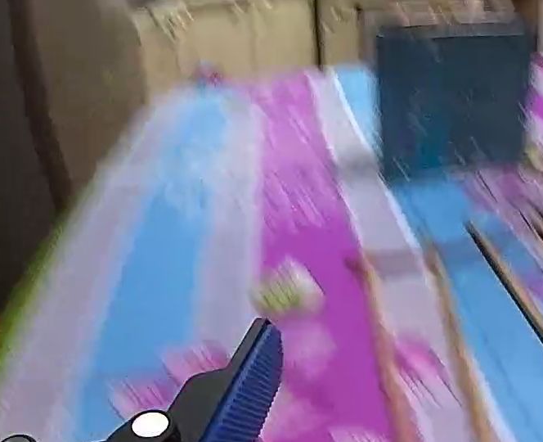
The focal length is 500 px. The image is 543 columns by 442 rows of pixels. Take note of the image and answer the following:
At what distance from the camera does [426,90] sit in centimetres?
38.8

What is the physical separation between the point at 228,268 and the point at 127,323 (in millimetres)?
85

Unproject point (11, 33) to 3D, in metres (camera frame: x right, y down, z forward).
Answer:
(-0.490, -0.311, 0.774)

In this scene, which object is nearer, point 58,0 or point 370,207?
point 370,207

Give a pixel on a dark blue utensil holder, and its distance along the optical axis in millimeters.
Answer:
(453,96), 389 millimeters

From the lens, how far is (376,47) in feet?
1.28

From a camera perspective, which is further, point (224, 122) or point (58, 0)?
point (58, 0)

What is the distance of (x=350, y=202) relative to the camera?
0.42m

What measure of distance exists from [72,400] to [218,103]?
54.2 cm

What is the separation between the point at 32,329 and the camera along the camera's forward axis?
0.33 metres

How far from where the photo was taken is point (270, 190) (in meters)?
0.46

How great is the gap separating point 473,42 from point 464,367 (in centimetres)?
26.0

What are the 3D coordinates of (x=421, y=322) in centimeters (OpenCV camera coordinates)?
(8.6, 6.1, 28.4)

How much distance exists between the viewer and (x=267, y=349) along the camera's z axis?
10.9 cm

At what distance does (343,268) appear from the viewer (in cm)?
34.4

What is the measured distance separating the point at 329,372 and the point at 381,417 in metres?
0.04

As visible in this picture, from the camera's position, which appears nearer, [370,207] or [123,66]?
[370,207]

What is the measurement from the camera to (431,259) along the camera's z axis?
332mm
